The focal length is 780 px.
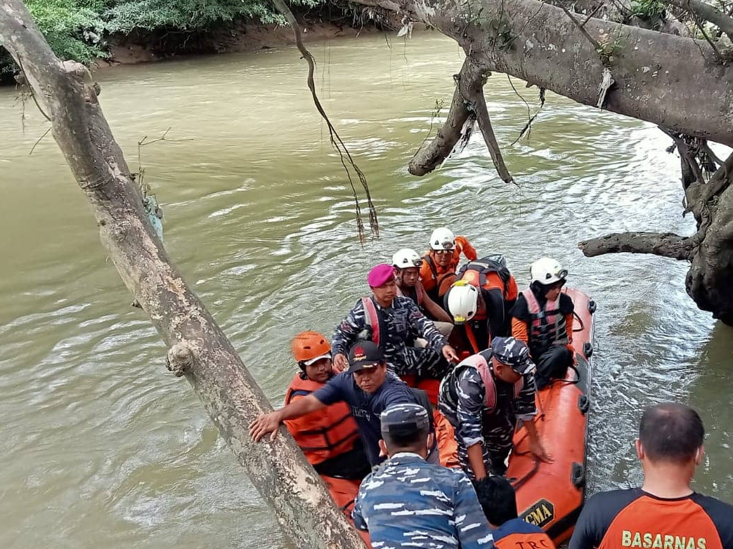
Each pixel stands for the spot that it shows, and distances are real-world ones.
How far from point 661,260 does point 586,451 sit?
4.81 m

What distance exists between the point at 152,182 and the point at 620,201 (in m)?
8.05

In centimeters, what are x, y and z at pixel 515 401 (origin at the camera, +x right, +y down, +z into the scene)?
(96, 82, 496)

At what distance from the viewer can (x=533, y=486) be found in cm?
487

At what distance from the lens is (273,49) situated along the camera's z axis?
101ft

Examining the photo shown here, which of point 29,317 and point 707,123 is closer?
point 707,123

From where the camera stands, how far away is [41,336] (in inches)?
345

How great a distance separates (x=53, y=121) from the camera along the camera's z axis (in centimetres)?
501

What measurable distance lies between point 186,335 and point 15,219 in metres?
9.31

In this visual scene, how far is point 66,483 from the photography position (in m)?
6.20

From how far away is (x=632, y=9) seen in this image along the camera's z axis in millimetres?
7175

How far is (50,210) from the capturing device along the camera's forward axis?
12.9 meters

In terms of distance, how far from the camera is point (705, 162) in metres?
7.61

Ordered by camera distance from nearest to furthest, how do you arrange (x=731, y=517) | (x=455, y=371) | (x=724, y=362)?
(x=731, y=517) → (x=455, y=371) → (x=724, y=362)

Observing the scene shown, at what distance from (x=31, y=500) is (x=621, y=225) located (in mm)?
8283

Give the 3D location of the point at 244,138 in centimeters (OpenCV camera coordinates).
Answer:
(-259, -288, 1718)

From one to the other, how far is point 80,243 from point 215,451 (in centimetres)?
602

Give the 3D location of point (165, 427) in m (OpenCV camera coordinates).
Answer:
(-1.75, 1.34, 6.89)

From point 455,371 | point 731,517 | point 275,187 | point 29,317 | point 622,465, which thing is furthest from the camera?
point 275,187

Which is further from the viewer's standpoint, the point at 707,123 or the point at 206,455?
the point at 206,455

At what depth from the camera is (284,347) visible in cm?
822

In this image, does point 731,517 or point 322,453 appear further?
point 322,453

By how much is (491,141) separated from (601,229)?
218 inches
